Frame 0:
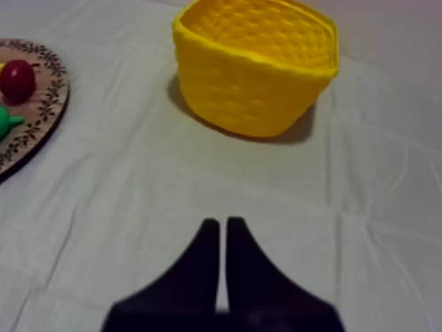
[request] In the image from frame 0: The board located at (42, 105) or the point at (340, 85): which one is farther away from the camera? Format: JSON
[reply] {"estimate": "point at (340, 85)"}
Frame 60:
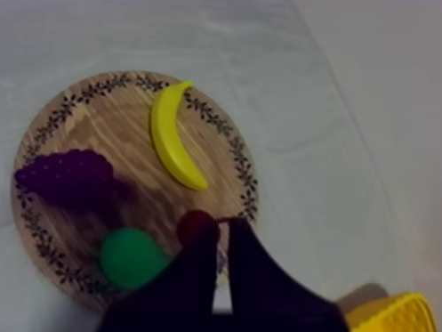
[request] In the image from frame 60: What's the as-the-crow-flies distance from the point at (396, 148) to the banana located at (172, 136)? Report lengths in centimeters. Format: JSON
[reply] {"estimate_cm": 37.3}
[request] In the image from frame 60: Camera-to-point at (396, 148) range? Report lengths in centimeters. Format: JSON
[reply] {"estimate_cm": 52.8}
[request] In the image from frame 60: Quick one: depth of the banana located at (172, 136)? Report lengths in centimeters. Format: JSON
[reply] {"estimate_cm": 40.5}
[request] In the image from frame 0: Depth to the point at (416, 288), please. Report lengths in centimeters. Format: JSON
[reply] {"estimate_cm": 29.7}
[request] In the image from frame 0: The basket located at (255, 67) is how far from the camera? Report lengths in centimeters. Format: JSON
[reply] {"estimate_cm": 31.0}
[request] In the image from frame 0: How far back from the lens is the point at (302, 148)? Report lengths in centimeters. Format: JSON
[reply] {"estimate_cm": 39.9}
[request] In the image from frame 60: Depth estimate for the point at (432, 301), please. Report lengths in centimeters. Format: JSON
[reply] {"estimate_cm": 50.4}
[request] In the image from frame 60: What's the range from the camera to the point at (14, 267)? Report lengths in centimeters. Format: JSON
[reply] {"estimate_cm": 32.7}
